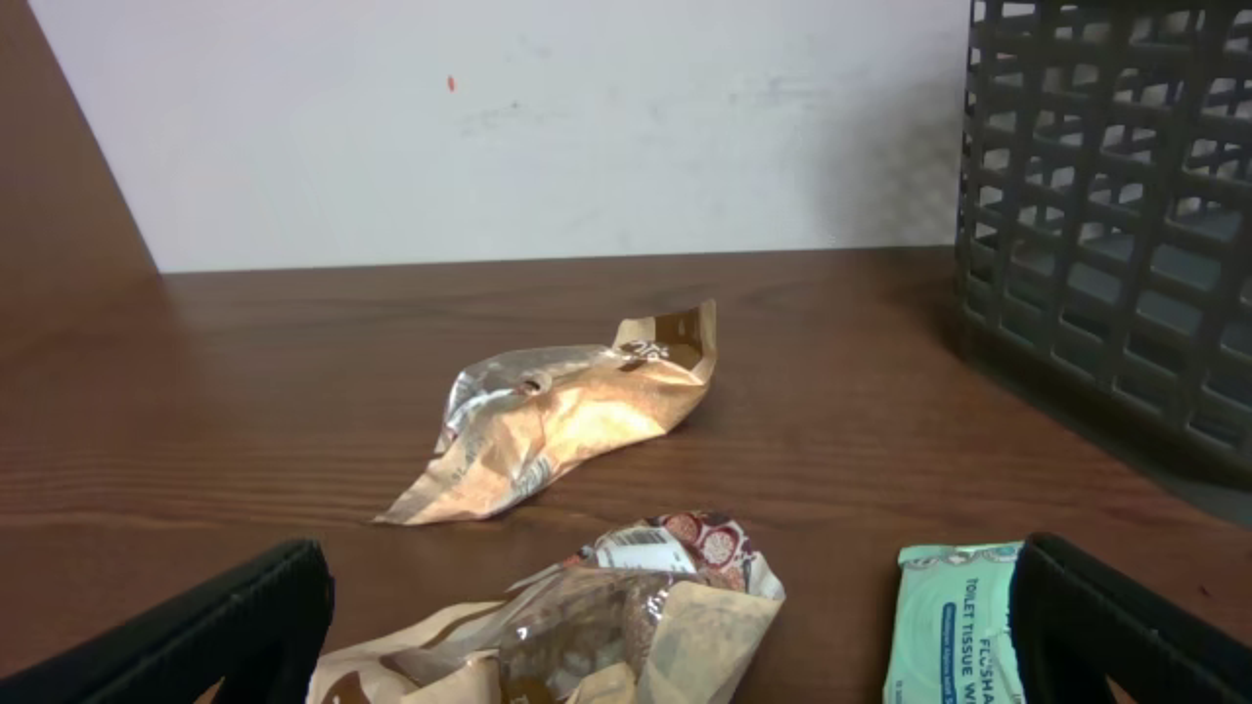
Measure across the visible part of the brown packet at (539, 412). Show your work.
Physical span ≈ 16.5 cm
Edges: (426, 467), (714, 330)
Apparent span = sqrt((714 - 426)^2 + (467 - 330)^2) = 319 px
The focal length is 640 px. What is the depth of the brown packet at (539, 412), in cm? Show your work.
Depth = focal length * physical span / apparent span = 640 * 16.5 / 319 = 33.1 cm
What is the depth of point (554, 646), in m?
0.228
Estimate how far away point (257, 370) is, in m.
0.484
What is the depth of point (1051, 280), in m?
0.340
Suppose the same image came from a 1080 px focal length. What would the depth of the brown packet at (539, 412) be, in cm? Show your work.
Depth = focal length * physical span / apparent span = 1080 * 16.5 / 319 = 55.9 cm
